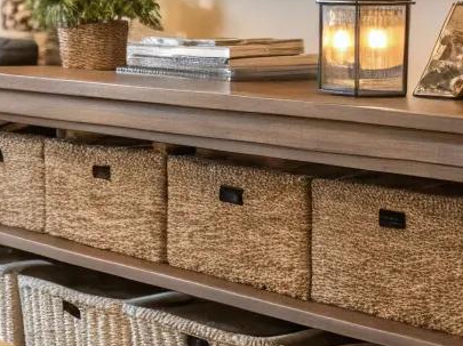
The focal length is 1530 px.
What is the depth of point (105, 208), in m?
2.994
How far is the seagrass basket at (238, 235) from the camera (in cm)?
266.6
